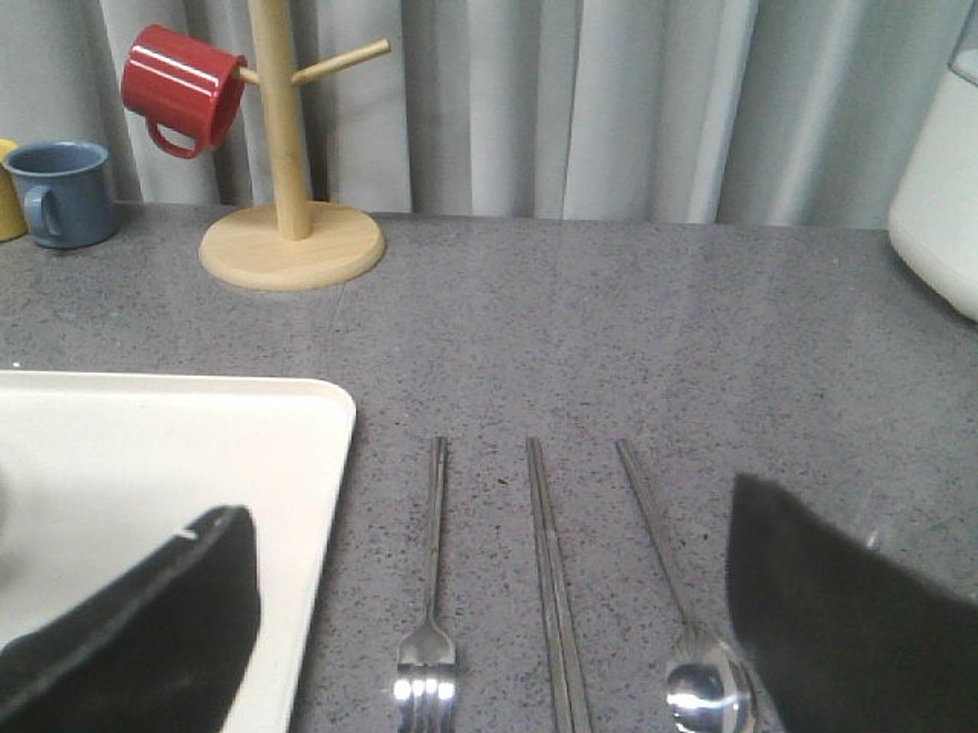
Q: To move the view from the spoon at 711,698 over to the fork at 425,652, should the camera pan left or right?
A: left
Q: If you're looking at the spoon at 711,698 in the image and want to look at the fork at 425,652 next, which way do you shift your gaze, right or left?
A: left
